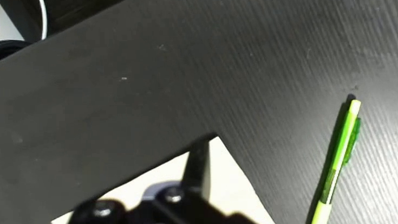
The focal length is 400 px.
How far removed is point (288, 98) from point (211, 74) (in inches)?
2.40

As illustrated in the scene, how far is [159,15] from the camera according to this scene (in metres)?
0.285

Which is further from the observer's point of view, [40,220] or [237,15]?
[40,220]

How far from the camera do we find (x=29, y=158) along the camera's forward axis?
333mm

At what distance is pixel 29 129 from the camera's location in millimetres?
324

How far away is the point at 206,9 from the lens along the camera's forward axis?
0.281m

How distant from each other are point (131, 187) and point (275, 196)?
11.8 cm

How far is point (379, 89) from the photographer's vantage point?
28.8 centimetres

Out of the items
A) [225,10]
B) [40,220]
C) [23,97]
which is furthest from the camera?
[40,220]

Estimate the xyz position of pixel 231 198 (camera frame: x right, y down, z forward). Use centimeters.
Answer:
(2.7, 7.1, 32.6)

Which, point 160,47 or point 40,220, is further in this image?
point 40,220

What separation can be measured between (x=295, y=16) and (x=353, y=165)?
0.130 m

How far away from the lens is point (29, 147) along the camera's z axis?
33.0cm

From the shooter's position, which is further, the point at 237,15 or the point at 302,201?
the point at 302,201

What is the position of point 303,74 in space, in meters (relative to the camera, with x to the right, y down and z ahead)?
(0.078, -0.028, 0.290)

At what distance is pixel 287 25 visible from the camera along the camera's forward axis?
27.9 cm

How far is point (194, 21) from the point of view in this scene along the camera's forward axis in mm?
284

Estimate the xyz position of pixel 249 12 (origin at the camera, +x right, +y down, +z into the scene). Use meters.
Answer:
(0.036, -0.070, 0.279)

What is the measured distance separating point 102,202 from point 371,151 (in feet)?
0.833

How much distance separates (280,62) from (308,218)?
0.139 m

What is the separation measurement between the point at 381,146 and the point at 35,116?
10.65 inches

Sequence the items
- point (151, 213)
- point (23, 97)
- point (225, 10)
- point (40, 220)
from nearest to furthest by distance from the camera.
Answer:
point (151, 213), point (225, 10), point (23, 97), point (40, 220)

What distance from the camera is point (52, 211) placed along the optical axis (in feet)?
1.144
